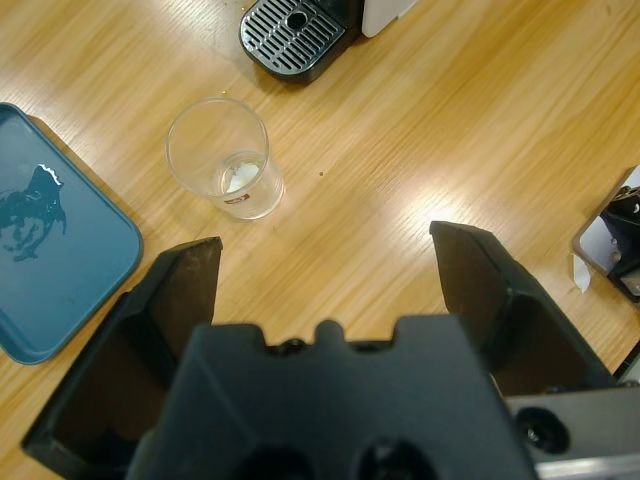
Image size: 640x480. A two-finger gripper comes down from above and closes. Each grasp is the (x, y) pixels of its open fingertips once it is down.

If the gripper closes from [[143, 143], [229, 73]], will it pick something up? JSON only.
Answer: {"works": false, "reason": "misses"}

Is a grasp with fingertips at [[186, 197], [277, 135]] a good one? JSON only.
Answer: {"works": true}

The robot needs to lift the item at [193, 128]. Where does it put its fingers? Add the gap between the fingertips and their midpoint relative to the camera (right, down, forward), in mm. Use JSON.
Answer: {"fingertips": [[182, 195], [271, 122]], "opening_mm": 90, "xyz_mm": [-77, -78, 231]}

